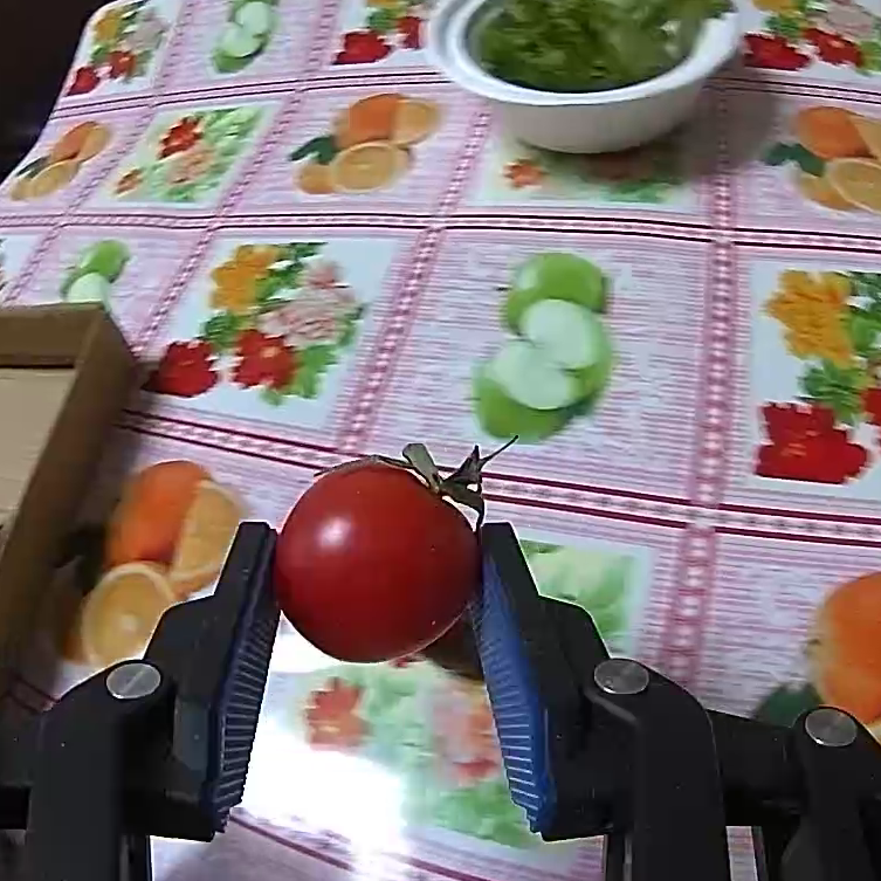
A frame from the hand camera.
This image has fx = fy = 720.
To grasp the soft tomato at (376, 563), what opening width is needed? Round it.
About 3 cm.
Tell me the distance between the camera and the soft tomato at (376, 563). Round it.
About 11 cm.
